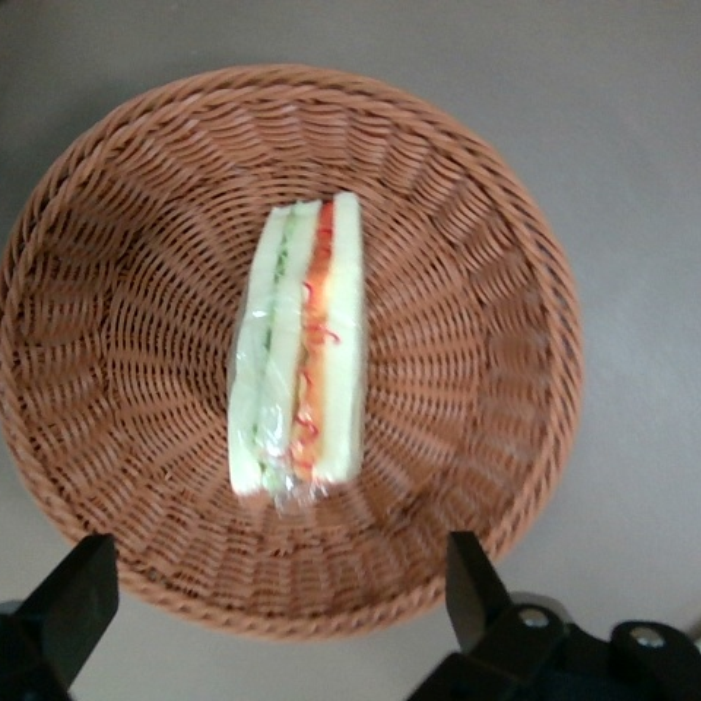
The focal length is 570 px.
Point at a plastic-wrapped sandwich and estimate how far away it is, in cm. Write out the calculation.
Position in the image: (298, 383)
Opposite edges: (236, 346), (364, 350)
Size in pixels = sqrt((364 - 236)**2 + (350 - 346)**2) = 128 px
Real size ~ 5.4 cm
Distance = focal length * real size / size in pixels = 570 * 5.4 / 128 = 24.0 cm
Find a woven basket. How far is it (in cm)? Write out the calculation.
Position in the image: (123, 276)
Opposite edges: (285, 66), (285, 637)
Size in pixels = 637 - 66 = 571 px
Real size ~ 28.9 cm
Distance = focal length * real size / size in pixels = 570 * 28.9 / 571 = 28.8 cm
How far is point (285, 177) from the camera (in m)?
0.30
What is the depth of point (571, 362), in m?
0.28
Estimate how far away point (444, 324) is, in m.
0.31
